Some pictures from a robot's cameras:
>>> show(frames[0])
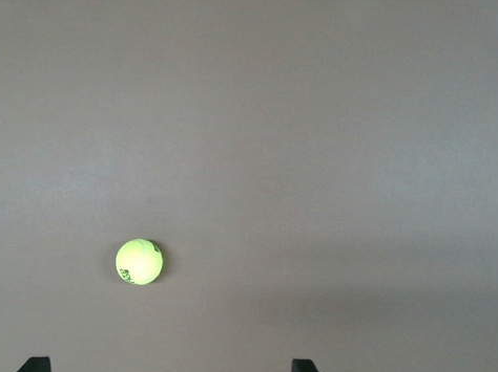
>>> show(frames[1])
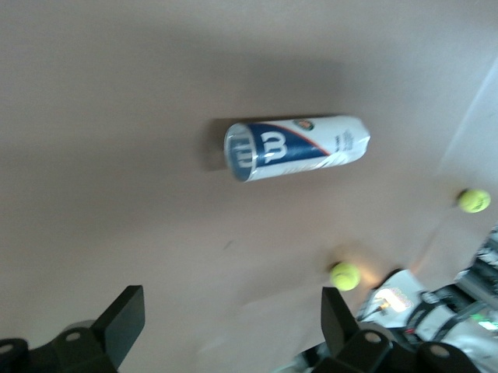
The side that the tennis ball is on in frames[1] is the right.
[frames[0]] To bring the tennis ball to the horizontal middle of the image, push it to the right.
